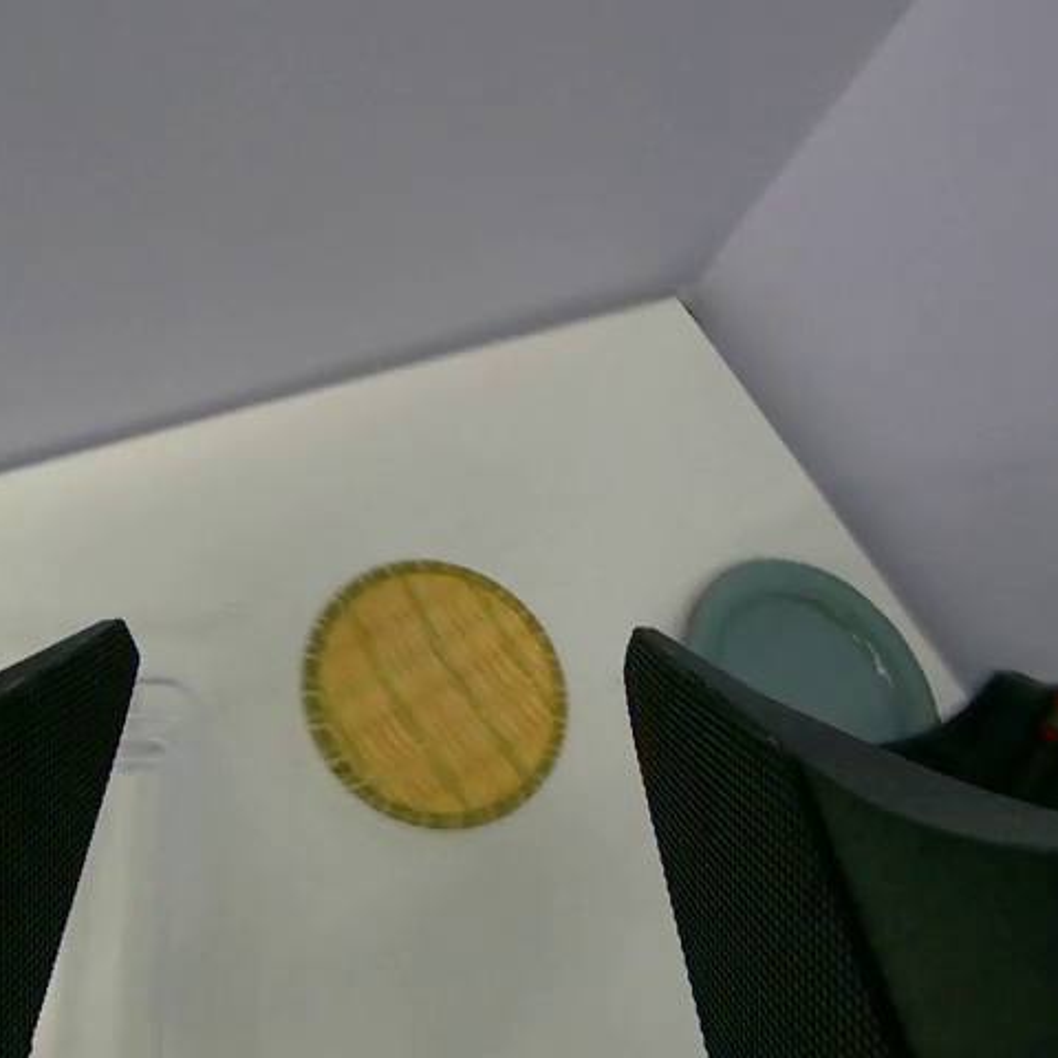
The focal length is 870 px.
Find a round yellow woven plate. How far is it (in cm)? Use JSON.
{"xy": [435, 677], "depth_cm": 56.9}
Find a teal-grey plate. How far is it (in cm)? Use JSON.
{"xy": [792, 629], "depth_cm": 67.3}
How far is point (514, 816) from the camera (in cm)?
55.2
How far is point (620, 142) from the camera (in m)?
0.589
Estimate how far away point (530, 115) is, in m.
0.521
